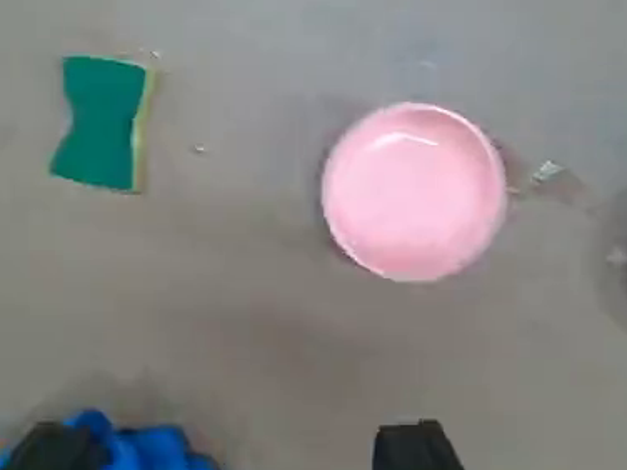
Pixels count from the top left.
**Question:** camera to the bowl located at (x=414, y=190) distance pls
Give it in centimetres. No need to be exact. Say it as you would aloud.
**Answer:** Fifty-three centimetres.

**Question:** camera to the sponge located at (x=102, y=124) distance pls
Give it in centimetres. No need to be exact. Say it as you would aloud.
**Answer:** Fifty-two centimetres.

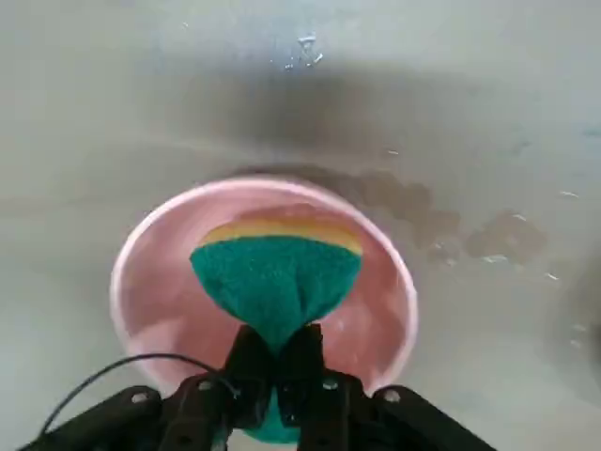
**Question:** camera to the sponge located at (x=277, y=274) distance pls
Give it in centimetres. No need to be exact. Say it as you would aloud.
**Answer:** Fourteen centimetres.

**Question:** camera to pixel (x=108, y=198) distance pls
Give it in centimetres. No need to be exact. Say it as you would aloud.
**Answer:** Twenty centimetres.

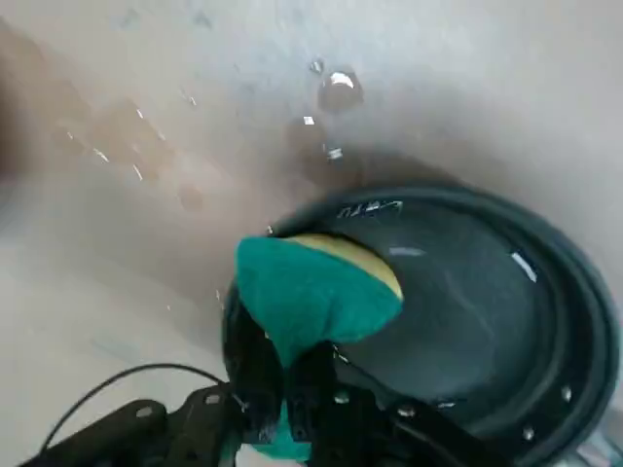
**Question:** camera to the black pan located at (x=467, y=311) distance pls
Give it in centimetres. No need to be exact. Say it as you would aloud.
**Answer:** Seventeen centimetres.

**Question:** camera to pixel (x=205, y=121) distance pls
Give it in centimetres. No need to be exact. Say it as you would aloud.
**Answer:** Seventeen centimetres.

